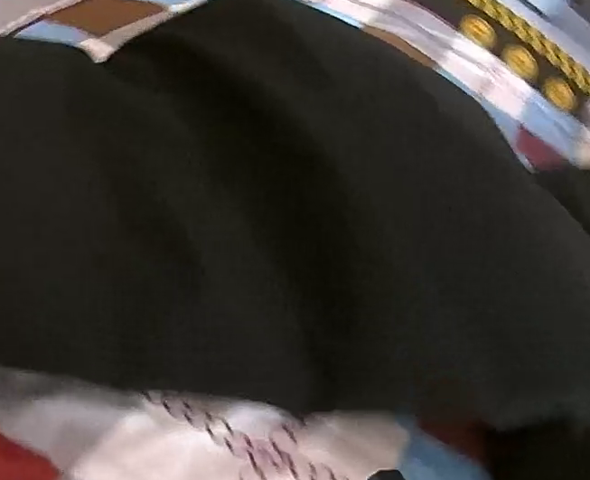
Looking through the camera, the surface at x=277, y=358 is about 0.158 m away.
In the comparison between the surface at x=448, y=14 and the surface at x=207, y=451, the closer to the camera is the surface at x=207, y=451.
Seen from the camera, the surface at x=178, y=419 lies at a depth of 0.148 m.
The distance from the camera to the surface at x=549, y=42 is 0.495 m.
